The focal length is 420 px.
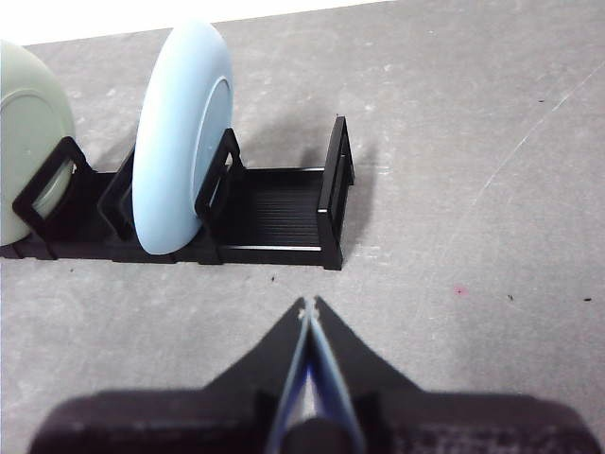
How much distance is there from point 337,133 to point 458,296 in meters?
0.172

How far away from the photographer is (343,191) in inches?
16.21

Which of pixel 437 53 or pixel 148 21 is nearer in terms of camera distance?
pixel 437 53

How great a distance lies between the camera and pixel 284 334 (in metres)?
0.102

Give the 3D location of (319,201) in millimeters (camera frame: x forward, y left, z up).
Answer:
(327, -8, 18)

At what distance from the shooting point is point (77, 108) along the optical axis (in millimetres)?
654

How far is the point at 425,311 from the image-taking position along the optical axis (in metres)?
0.337

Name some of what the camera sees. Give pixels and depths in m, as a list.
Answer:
- light blue plate (181,147): 0.292 m

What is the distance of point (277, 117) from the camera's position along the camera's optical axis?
543 mm

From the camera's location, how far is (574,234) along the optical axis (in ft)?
1.162

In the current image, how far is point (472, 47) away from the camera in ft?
1.824

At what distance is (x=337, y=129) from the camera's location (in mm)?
382

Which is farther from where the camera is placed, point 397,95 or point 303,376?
point 397,95

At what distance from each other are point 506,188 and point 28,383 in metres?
0.455

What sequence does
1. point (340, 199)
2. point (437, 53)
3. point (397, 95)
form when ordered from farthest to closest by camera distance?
point (437, 53) → point (397, 95) → point (340, 199)

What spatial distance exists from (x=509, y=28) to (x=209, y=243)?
0.486 m

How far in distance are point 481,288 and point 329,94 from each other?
327 millimetres

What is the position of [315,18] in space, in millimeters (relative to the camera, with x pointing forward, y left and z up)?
(700, -8, 339)
